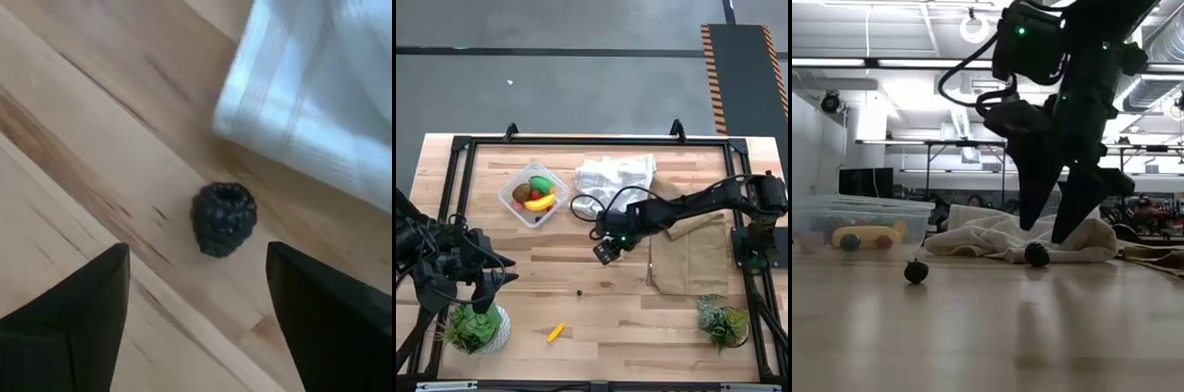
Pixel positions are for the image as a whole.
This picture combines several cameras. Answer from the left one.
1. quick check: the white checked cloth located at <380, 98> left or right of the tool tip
Right.
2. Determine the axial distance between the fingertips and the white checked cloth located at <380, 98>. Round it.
About 1 centimetre.
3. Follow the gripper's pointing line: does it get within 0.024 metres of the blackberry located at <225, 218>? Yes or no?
Yes.
